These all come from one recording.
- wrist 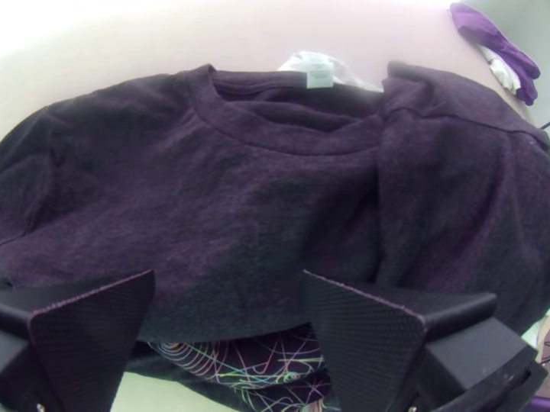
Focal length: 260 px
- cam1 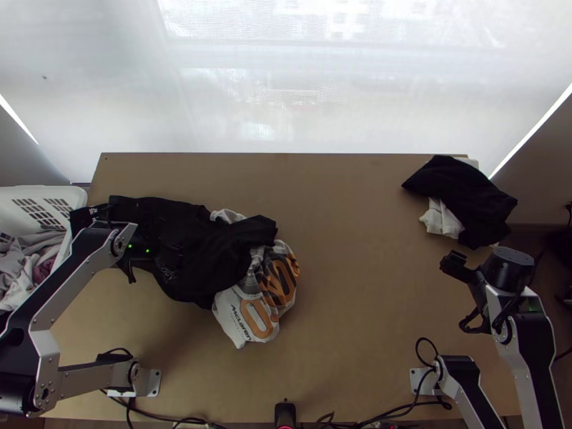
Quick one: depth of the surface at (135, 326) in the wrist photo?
Around 3.2 inches.

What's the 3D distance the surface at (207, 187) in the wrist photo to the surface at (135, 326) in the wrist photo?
Around 3.0 inches.

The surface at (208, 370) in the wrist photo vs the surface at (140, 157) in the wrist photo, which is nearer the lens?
The surface at (208, 370) in the wrist photo.

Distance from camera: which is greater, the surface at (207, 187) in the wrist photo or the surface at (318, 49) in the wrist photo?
The surface at (318, 49) in the wrist photo.

